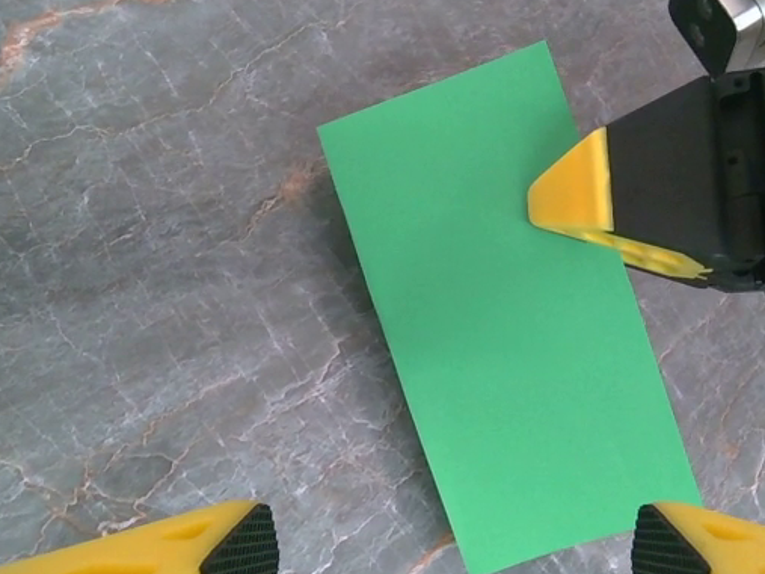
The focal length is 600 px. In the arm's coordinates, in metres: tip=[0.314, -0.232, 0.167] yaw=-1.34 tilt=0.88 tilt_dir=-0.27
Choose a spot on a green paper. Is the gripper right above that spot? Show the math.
Green paper: pixel (512, 320)
Where the gripper would land: (255, 505)
Gap right in the picture ≈ 0.076 m
Gap up in the picture ≈ 0.065 m
Picture right, in the arm's axes = (cos(yaw), sin(yaw)) = (cos(-1.34), sin(-1.34)) = (0.229, -0.973)
Picture up, in the arm's axes = (-sin(yaw), cos(yaw)) = (0.973, 0.229)
Move = gap right · picture right + gap up · picture up = 0.076 · (0.229, -0.973) + 0.065 · (0.973, 0.229) = (0.081, -0.059) m
Target = tip + move = (0.314, -0.232) + (0.081, -0.059) = (0.395, -0.291) m
Length of the move = √(0.081² + (-0.059)²) = 0.100 m
Lined up (within 0.02 m)? 0.100 ≥ 0.02, so no
